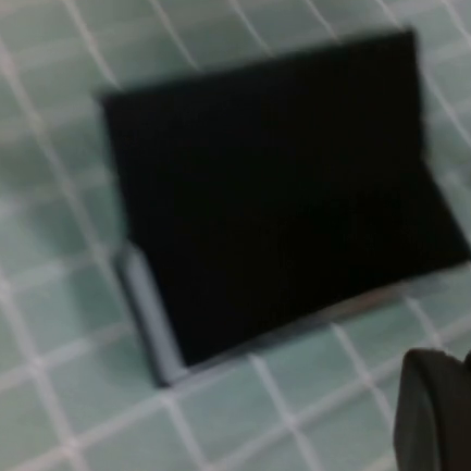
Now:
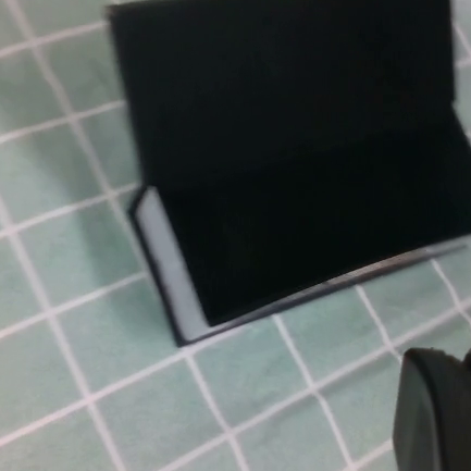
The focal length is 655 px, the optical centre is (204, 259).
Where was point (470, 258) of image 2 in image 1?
[444, 294]
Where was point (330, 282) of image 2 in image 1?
[307, 323]
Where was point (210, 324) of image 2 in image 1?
[189, 366]
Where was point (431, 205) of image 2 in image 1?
[397, 246]
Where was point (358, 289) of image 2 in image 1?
[334, 328]
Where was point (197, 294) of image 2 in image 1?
[176, 340]
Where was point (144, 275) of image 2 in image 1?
[127, 324]
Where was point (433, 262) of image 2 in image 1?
[407, 300]
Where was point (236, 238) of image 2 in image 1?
[212, 286]
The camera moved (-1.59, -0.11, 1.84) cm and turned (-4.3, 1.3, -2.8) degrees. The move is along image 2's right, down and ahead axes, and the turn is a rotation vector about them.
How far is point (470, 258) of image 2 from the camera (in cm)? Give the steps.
Match in image 1: (444, 294)
Lens distortion: small
With the camera's turn undone = (444, 294) rotated by (4.3, -1.3, 2.8) degrees = (426, 256)
Disparity in x = 426 - 470 = -44 px
Pixels from centre = 426 - 204 = 222 px
Depth = (focal length * move right - pixels from centre * move ahead) / disparity = (655 * (-1.59) - 222 * 1.84) / (-44) = (-1041.45 - 408.48) / (-44) = -1449.93 / (-44) = 33.0 cm
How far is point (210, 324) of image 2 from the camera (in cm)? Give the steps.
Match in image 1: (189, 366)
Lens distortion: small
With the camera's turn undone = (189, 366) rotated by (4.3, -1.3, 2.8) degrees = (170, 315)
Disparity in x = 170 - 210 = -40 px
Pixels from centre = 170 - 204 = -34 px
Depth = (focal length * move right - pixels from centre * move ahead) / disparity = (655 * (-1.59) - (-34) * 1.84) / (-40) = (-1041.45 - (-62.56)) / (-40) = -978.89 / (-40) = 24.5 cm
